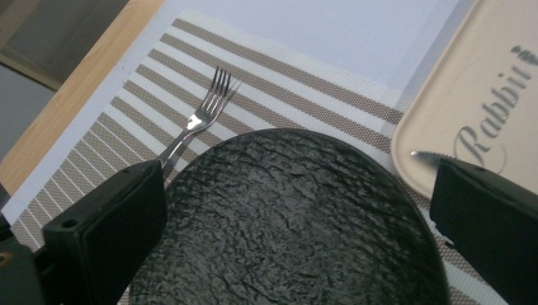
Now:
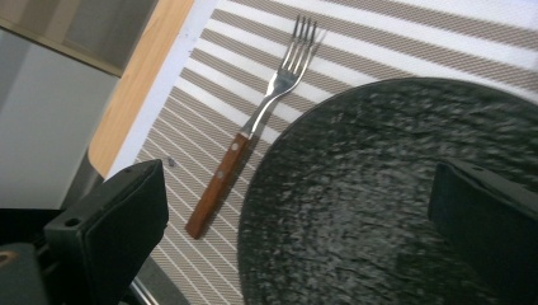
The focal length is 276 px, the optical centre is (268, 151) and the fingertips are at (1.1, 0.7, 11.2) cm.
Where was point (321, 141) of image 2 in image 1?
[220, 175]
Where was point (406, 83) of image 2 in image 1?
[288, 132]
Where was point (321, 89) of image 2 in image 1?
[230, 130]
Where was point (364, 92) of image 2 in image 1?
[258, 136]
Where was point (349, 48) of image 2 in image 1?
[257, 99]
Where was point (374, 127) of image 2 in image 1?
[264, 167]
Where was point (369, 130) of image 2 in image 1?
[260, 168]
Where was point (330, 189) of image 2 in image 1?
[224, 219]
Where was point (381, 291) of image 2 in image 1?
out of view
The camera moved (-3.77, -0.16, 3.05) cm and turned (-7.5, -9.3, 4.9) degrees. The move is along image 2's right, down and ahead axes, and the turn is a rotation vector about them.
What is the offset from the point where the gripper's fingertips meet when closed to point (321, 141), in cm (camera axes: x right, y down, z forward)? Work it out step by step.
Same point in image 1: (220, 175)
Lens distortion: small
Without the rotation = (220, 175) rotated by (7.5, 9.3, -4.9) degrees = (266, 141)
Shift in x = 266 - 321 = -55 px
Pixels from centre = 266 - 268 = -2 px
Depth = (focal length * move right - pixels from centre * move ahead) / shift = (276 * (-3.77) - (-2) * 3.05) / (-55) = (-1040.52 - (-6.1)) / (-55) = -1034.42 / (-55) = 18.8 cm
Right of the camera = (x - centre x) * depth / focal length = (321 - 268) * 18.8 / 276 = 3.6 cm
Down from the camera = (y - centre y) * depth / focal length = (141 - 151) * 18.8 / 276 = -0.7 cm
Offset = (right, down, depth) - fingertips = (3.6, -0.7, 18.8) - (1.1, 0.7, 11.2) = (2.5, -1.4, 7.6) cm
Would the fingertips close on that exact spot? no
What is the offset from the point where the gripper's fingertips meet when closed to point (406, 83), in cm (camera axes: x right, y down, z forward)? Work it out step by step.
Same point in image 1: (288, 132)
Lens distortion: small
Without the rotation = (288, 132) rotated by (7.5, 9.3, -4.9) degrees = (331, 90)
Shift in x = 331 - 406 = -75 px
Pixels from centre = 331 - 268 = 63 px
Depth = (focal length * move right - pixels from centre * move ahead) / shift = (276 * (-3.77) - 63 * 3.05) / (-75) = (-1040.52 - 192.15) / (-75) = -1232.67 / (-75) = 16.4 cm
Right of the camera = (x - centre x) * depth / focal length = (406 - 268) * 16.4 / 276 = 8.2 cm
Down from the camera = (y - centre y) * depth / focal length = (83 - 151) * 16.4 / 276 = -4.0 cm
Offset = (right, down, depth) - fingertips = (8.2, -4.0, 16.4) - (1.1, 0.7, 11.2) = (7.1, -4.7, 5.2) cm
Would the fingertips close on that exact spot? no
